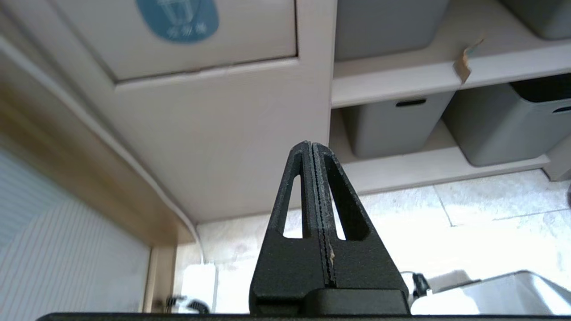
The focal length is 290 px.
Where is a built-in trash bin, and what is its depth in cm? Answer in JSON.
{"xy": [250, 31], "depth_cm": 42.8}
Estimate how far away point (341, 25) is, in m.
0.568
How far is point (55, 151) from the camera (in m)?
0.482
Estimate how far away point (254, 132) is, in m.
0.604
